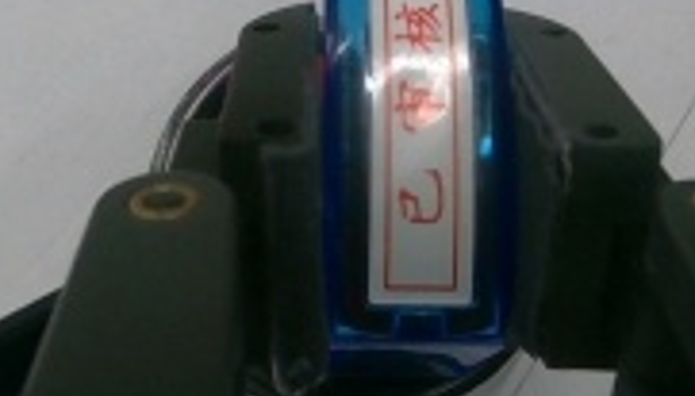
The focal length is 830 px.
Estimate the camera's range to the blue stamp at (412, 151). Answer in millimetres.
About 98 millimetres.
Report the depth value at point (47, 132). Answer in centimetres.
About 14.9 centimetres.
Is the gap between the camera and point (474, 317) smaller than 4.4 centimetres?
No.
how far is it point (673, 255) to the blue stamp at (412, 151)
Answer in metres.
About 0.033 metres.
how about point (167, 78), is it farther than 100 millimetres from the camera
Yes.
